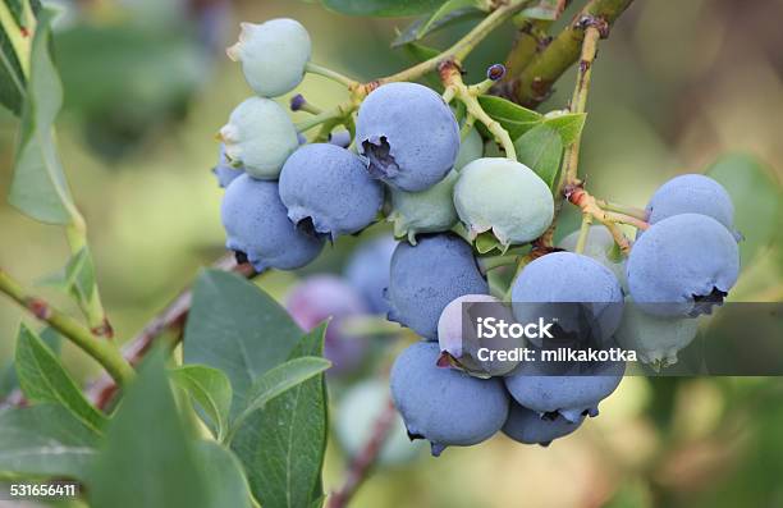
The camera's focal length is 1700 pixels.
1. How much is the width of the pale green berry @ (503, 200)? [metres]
0.013 meters
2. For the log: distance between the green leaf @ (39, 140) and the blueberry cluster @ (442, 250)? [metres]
0.057 meters
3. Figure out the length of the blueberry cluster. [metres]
0.067 meters
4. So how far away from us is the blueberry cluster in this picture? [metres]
0.232 meters
